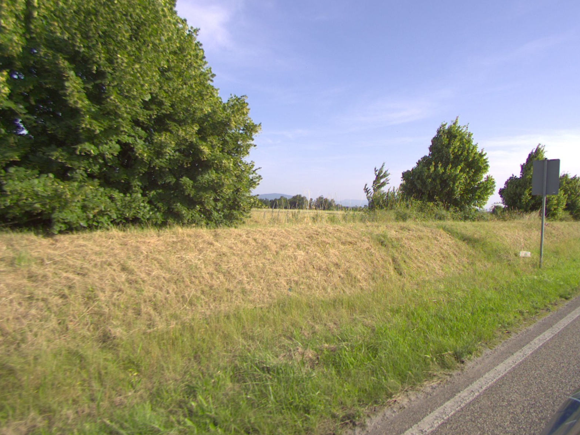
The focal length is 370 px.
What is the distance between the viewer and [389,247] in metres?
7.63

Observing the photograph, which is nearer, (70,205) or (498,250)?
(70,205)

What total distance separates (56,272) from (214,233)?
7.88 feet

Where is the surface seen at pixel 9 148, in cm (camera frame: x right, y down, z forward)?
(-390, -93, 505)

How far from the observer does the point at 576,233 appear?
16699 millimetres

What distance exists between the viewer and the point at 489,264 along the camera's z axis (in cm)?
856

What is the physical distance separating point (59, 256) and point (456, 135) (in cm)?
1699

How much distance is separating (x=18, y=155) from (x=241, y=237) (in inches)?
127

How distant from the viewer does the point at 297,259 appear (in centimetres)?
581

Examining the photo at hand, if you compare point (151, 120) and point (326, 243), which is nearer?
point (151, 120)

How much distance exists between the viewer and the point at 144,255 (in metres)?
4.39

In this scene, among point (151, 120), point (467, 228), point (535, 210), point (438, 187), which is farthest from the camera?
point (535, 210)

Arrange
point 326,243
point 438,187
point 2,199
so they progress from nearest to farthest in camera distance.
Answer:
point 2,199 < point 326,243 < point 438,187

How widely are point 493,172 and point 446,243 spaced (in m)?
10.1

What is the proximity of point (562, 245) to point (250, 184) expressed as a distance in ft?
37.8

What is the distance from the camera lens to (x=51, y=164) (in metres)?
5.10

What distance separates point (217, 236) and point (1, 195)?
270 cm

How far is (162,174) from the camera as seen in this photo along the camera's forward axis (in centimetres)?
578

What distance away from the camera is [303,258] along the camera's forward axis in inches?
234

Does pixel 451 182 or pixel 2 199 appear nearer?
pixel 2 199

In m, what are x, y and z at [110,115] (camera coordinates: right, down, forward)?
(-2.41, -1.32, 4.91)

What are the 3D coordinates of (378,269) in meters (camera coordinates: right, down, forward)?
(1.59, 0.90, 6.63)

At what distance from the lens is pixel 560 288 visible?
7.31 m
